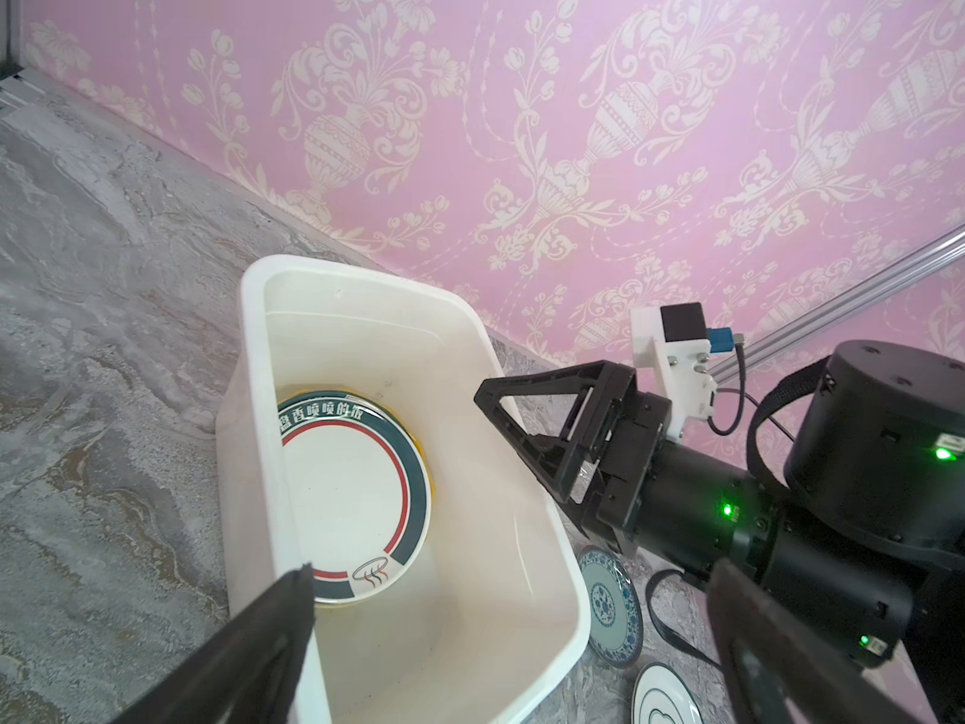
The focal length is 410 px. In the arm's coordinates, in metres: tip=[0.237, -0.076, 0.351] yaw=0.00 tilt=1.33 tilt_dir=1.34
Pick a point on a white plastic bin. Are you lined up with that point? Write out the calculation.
White plastic bin: at (469, 639)
Going straight down, the gripper lands at: (170, 723)
Offset right in the picture ≈ 0.210 m
Offset up in the picture ≈ 0.063 m
Picture right, in the arm's axes = (cos(yaw), sin(yaw)) = (cos(0.00), sin(0.00)) = (1.000, 0.000)
Picture up, in the arm's axes = (-sin(yaw), cos(yaw)) = (0.000, 1.000)
Move = offset right * picture right + offset up * picture up = 0.210 * (1.000, 0.000) + 0.063 * (0.000, 1.000) = (0.210, 0.063) m
Target = tip + move = (0.237, -0.076) + (0.210, 0.063) = (0.447, -0.013) m
Distance to move = sqrt(0.210^2 + 0.063^2) = 0.219 m
Lined up (within 0.02 m)? 0.219 >= 0.02, so no
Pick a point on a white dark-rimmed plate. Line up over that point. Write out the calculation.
White dark-rimmed plate: at (356, 471)
Going straight down, the gripper lands at: (170, 723)
Offset right in the picture ≈ 0.063 m
Offset up in the picture ≈ 0.180 m
Picture right, in the arm's axes = (cos(yaw), sin(yaw)) = (cos(0.00), sin(0.00)) = (1.000, 0.000)
Picture up, in the arm's axes = (-sin(yaw), cos(yaw)) = (0.000, 1.000)
Move = offset right * picture right + offset up * picture up = 0.063 * (1.000, 0.000) + 0.180 * (0.000, 1.000) = (0.063, 0.180) m
Target = tip + move = (0.237, -0.076) + (0.063, 0.180) = (0.300, 0.104) m
Distance to move = sqrt(0.063^2 + 0.180^2) = 0.191 m
Lined up before the move (within 0.02 m)? 0.191 >= 0.02, so no
